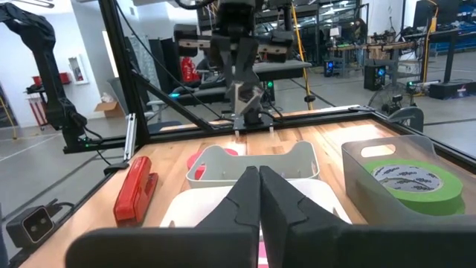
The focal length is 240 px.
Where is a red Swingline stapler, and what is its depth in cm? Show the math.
Position in the image: (136, 193)
Endpoints: (122, 187), (150, 198)
Apparent size = sqrt((150 - 122)^2 + (198 - 187)^2) = 30 px
Actual size: about 5.5 cm
Depth = focal length * actual size / apparent size = 240 * 5.5 / 30 = 44.0 cm
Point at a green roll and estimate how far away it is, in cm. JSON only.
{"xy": [413, 179], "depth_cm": 31.5}
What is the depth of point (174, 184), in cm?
51.1
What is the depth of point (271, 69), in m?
1.190
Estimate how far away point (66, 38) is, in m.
4.303
